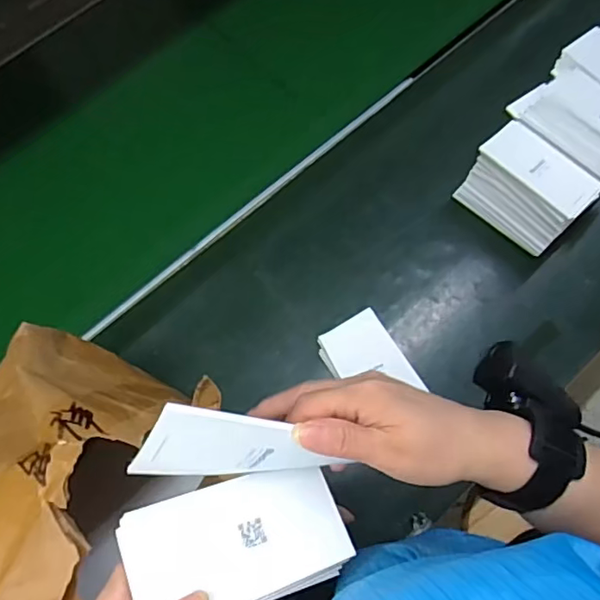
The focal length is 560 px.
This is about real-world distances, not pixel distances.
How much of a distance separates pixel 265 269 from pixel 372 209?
14.3cm

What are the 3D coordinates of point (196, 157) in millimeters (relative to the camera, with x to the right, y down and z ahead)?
(-132, -184, 743)

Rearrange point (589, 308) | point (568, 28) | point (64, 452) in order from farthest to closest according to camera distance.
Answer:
point (568, 28) > point (589, 308) > point (64, 452)

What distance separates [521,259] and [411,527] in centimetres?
32.4

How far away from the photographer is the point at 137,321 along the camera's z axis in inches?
24.54

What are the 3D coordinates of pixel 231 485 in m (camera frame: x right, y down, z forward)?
(-0.041, 0.111, 0.328)

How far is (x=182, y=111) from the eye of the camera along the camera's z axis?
789mm

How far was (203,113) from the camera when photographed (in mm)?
783

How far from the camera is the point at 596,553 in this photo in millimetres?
256

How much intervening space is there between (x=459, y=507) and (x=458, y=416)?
28.4 centimetres

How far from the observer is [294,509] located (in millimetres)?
332

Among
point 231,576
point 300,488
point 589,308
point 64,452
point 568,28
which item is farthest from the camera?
point 568,28

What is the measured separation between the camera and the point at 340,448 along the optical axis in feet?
0.91

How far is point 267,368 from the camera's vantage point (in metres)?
0.59

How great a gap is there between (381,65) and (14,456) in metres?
0.62

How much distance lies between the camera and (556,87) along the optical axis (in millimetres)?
600

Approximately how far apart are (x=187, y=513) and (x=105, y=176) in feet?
1.76

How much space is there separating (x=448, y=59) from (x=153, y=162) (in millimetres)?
401

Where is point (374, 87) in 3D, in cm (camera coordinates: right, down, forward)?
(9.7, -27.2, 72.9)

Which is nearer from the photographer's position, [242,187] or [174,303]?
[174,303]

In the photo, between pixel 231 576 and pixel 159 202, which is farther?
pixel 159 202

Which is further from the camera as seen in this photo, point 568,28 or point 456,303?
point 568,28

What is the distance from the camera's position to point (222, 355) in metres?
0.59
